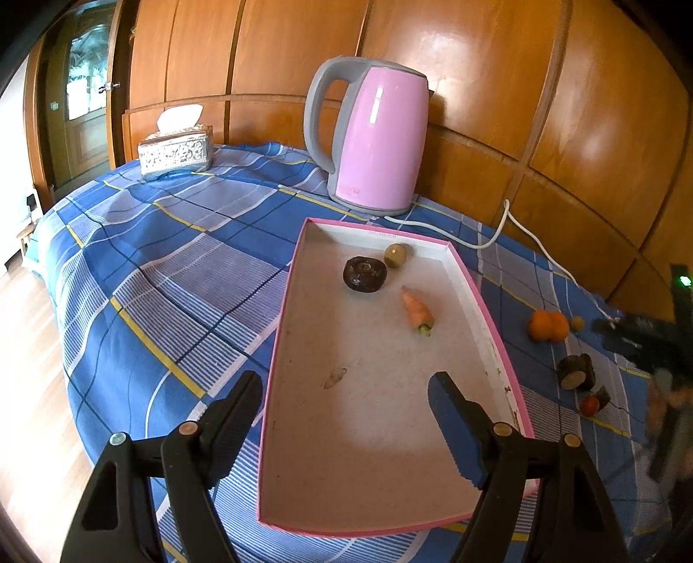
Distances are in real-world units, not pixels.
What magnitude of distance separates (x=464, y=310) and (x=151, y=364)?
306 millimetres

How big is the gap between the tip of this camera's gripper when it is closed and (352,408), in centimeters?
6.2

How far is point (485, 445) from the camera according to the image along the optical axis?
6.3 centimetres

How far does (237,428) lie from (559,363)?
34.2cm

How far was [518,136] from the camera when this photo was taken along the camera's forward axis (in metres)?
0.361

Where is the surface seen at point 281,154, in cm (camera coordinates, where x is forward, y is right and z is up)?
(58.2, -15.7, 37.0)

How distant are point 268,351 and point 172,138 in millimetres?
523

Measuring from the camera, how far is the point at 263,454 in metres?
0.123

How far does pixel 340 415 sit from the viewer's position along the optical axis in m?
0.172

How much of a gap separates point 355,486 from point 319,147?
400 mm

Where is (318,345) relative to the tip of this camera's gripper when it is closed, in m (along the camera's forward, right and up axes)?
(0.081, -0.020, 0.000)

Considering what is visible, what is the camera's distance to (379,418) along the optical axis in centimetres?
17.5

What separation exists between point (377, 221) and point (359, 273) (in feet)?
0.524

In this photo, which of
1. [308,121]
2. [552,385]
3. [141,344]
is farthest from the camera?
[308,121]

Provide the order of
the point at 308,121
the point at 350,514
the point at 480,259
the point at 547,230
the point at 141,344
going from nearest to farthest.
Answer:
1. the point at 350,514
2. the point at 141,344
3. the point at 308,121
4. the point at 480,259
5. the point at 547,230

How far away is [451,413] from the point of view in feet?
0.276

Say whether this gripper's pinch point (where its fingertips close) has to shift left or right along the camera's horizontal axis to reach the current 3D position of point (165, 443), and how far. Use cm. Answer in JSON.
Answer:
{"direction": "left", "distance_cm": 5.3}

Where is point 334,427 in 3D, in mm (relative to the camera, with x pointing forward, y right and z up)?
(165, -7, -84)

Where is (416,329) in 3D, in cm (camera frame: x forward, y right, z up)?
(24.1, 6.7, -2.6)

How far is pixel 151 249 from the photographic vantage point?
0.264 m

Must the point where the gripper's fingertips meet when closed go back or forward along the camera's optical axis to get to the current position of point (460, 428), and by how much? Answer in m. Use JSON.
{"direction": "back", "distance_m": 0.054}

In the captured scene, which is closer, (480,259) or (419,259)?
(419,259)

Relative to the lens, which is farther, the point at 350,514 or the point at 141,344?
the point at 141,344

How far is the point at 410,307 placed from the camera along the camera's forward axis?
0.251m

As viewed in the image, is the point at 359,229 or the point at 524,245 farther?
the point at 524,245

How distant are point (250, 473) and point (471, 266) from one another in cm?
35.8

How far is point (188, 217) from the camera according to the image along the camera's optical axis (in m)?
0.333
